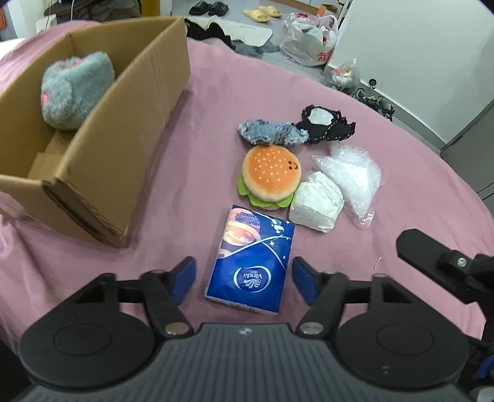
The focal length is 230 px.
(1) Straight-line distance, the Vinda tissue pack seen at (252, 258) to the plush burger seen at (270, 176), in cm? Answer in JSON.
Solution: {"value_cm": 6.2}
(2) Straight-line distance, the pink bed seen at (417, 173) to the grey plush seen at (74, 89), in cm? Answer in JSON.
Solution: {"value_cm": 38.4}
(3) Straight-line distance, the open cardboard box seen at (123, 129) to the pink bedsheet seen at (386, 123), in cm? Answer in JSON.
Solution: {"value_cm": 30.8}
